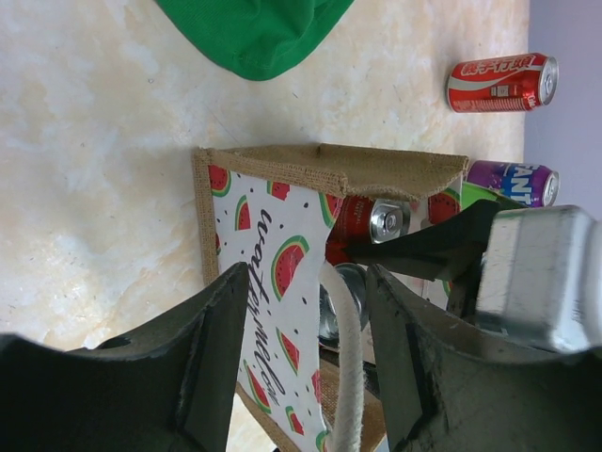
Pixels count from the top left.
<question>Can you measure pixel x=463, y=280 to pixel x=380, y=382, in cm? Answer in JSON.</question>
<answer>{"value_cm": 12.4}</answer>
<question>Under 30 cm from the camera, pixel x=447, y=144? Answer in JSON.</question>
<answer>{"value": false}</answer>
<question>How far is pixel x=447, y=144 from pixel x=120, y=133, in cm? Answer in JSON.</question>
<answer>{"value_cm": 42.7}</answer>
